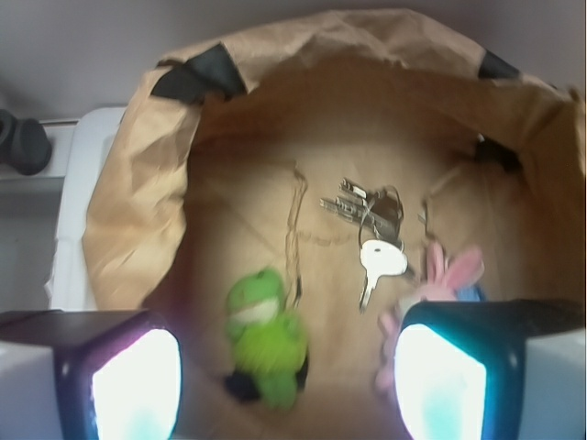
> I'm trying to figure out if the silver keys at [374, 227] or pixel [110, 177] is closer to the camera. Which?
pixel [110, 177]
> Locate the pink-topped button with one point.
pink-topped button not visible
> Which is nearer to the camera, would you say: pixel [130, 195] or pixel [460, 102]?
pixel [130, 195]
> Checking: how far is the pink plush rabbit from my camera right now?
~0.198 metres
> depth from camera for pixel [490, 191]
~0.226 metres
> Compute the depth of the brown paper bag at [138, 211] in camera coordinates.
~0.112 metres
